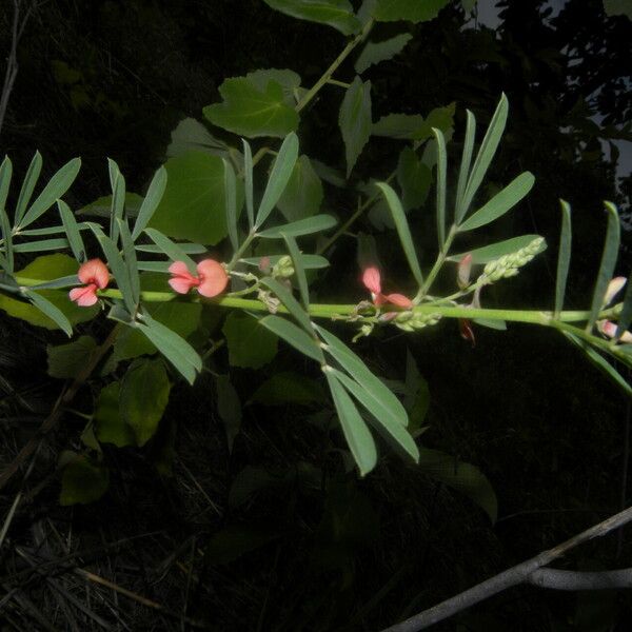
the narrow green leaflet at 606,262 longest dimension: 20 mm
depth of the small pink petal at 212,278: 179 mm
